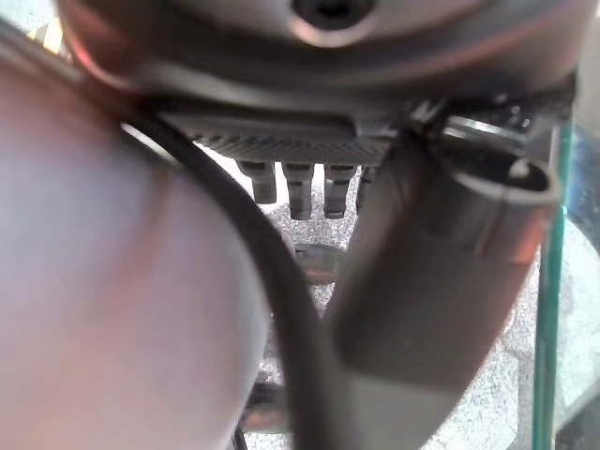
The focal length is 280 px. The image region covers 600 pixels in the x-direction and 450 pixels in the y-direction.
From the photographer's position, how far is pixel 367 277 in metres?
0.08

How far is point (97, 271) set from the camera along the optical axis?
67 mm

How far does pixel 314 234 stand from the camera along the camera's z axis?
20.63 inches

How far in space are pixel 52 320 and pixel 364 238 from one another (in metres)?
0.07

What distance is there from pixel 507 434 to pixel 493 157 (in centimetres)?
70.4

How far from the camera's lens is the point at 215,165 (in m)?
0.08

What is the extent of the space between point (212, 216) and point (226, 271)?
0.043ft

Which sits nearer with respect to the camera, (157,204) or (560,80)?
(560,80)

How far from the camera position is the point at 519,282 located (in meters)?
0.07

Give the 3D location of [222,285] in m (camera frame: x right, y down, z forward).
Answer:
(-0.021, 0.011, 0.066)

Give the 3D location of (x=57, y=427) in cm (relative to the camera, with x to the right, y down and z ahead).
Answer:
(-5.6, 4.2, 6.1)

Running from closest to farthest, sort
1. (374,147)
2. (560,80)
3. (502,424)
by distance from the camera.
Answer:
(560,80) → (374,147) → (502,424)

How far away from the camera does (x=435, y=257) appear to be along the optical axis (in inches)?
2.60

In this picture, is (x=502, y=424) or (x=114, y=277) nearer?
(x=114, y=277)

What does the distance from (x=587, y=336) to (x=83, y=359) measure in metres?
0.82

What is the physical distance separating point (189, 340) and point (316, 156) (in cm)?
5.8

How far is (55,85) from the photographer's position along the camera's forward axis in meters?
0.07

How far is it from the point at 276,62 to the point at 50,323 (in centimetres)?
7.2

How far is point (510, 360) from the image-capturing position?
0.56 m

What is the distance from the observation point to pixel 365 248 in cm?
7.9

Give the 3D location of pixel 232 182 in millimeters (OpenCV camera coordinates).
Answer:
(-20, -13, 70)

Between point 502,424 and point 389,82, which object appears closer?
point 389,82

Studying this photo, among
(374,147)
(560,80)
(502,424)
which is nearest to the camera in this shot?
(560,80)
